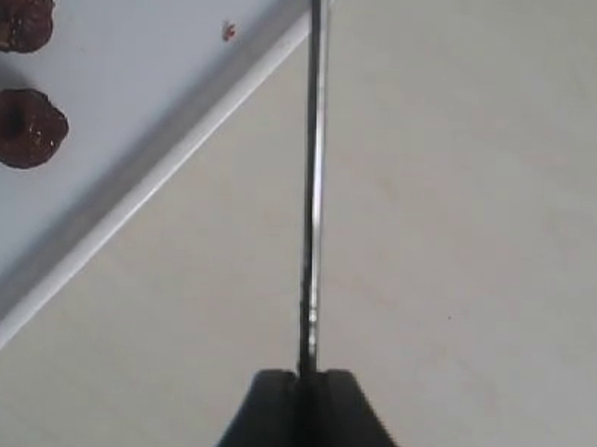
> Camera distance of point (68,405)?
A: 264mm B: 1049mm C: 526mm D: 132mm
A
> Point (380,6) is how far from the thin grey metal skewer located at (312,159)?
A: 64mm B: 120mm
A
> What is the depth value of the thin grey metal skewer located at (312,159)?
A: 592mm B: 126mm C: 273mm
C
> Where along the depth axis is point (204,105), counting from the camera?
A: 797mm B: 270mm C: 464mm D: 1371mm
B
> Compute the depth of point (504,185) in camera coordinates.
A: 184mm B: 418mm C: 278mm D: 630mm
C
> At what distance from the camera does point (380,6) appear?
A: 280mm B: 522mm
A
